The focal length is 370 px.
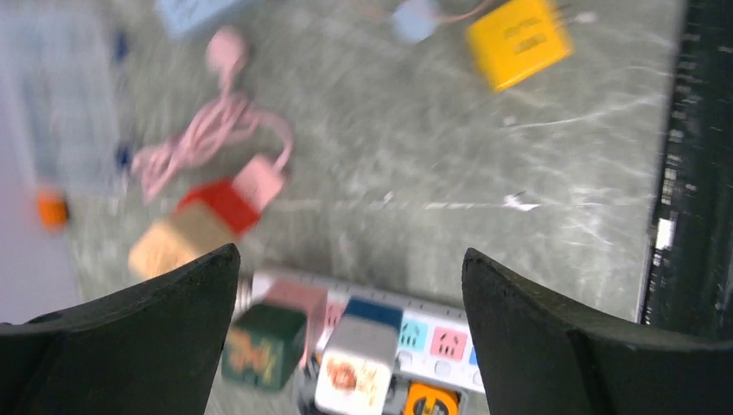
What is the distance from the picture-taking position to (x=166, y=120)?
1.431 ft

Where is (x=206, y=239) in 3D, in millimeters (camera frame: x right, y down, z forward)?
(-136, 25, 317)

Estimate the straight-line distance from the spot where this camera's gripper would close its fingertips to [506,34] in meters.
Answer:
0.242

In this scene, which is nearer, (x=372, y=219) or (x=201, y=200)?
(x=201, y=200)

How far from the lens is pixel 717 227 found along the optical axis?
1.130 ft

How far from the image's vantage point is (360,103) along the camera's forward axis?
1.269 feet

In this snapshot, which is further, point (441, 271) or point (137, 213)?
point (137, 213)

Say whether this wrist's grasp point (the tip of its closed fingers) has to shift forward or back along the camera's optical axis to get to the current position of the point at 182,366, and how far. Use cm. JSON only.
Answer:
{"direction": "back", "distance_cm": 4.7}

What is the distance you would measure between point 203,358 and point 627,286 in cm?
41.1

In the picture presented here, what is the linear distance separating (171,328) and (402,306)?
12.98 inches

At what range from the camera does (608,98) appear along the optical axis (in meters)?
0.340

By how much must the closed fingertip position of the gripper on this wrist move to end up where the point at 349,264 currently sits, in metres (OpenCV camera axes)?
(-0.012, 0.046, 0.282)

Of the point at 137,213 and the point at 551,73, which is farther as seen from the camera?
the point at 137,213

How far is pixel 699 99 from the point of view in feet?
1.068

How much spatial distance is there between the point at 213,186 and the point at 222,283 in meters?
0.277

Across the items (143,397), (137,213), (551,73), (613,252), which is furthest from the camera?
(137,213)

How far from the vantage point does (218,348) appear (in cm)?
12.7

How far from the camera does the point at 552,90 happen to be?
348mm

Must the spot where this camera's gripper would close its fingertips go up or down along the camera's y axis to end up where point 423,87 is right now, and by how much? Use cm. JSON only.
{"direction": "up", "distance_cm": 13.9}

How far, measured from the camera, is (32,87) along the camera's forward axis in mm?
424

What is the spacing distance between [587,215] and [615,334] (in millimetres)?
347

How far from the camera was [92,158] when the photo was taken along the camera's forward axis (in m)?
0.425

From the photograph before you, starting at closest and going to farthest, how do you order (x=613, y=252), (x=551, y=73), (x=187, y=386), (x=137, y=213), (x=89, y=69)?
(x=187, y=386), (x=551, y=73), (x=613, y=252), (x=89, y=69), (x=137, y=213)

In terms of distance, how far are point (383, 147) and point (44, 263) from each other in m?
0.467

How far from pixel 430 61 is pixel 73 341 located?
36.3 cm

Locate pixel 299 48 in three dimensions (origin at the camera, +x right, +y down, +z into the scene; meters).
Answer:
(-0.069, -0.167, 0.387)

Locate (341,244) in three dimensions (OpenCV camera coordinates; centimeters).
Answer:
(-2.7, 3.9, 42.7)
